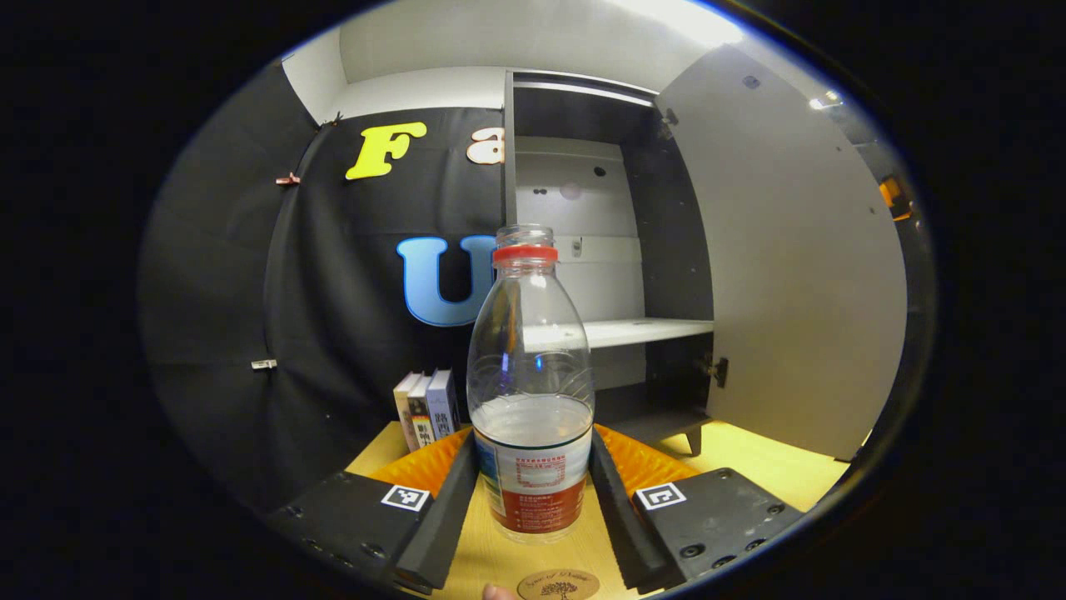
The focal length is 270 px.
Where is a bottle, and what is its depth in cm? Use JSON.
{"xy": [530, 392], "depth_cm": 9.9}
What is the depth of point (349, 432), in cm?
66.2
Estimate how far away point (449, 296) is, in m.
0.759
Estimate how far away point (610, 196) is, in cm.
67.2
